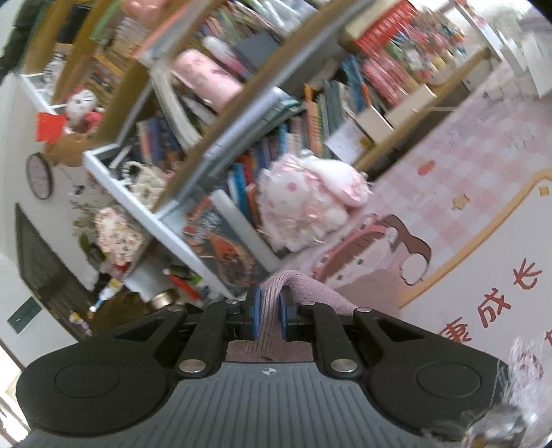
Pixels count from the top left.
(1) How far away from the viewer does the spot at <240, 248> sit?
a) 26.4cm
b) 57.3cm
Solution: b) 57.3cm
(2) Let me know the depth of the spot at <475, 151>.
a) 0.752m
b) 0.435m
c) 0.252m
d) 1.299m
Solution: c) 0.252m
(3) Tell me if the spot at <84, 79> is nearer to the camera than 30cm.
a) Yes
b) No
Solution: b) No
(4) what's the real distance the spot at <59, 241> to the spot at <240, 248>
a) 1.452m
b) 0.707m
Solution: a) 1.452m
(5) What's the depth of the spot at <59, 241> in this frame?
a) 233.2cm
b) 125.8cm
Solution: b) 125.8cm
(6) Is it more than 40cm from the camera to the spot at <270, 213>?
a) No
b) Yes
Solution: b) Yes
